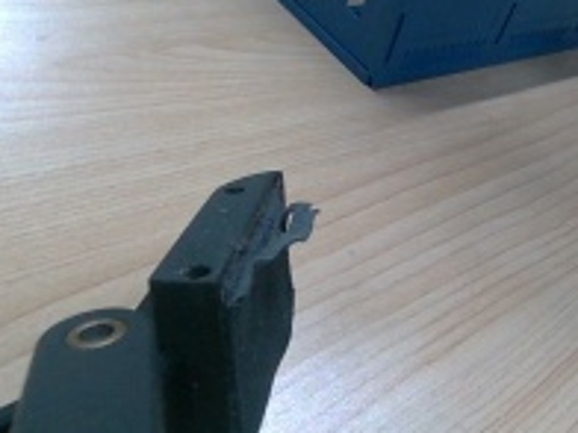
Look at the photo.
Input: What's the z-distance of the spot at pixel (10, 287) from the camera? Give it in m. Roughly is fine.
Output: Depth: 0.19 m.
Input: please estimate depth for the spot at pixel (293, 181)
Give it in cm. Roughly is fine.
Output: 25 cm from the camera.
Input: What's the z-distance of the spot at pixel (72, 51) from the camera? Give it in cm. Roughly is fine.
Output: About 28 cm from the camera.
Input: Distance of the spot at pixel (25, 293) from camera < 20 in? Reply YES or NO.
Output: YES
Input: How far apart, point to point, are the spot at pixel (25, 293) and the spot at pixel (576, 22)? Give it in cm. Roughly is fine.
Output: 34 cm
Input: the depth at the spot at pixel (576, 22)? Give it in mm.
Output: Its depth is about 372 mm.
